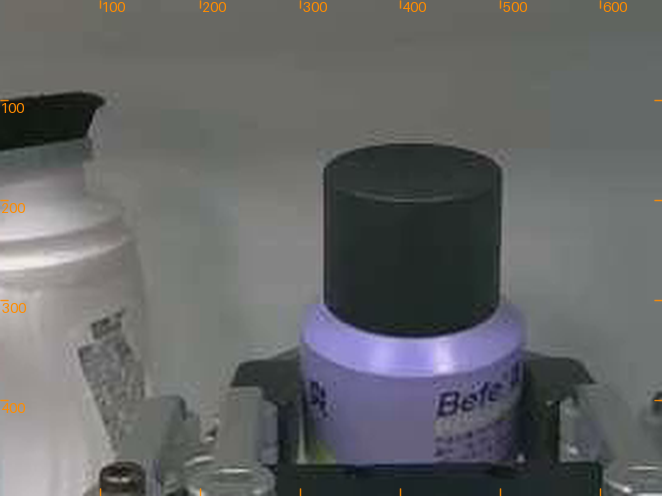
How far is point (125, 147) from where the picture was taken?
0.264 meters
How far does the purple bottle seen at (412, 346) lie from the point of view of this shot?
0.178 meters
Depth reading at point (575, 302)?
0.241 meters
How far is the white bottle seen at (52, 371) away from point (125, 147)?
0.075 meters
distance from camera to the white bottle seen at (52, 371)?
0.213 meters
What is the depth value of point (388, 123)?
0.243 meters
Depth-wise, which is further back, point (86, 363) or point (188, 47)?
Point (188, 47)
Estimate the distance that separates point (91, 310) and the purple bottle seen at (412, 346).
0.077 meters
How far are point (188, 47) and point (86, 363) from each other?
0.088 meters
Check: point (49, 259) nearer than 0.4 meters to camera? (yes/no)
Yes
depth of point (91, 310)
0.214 meters
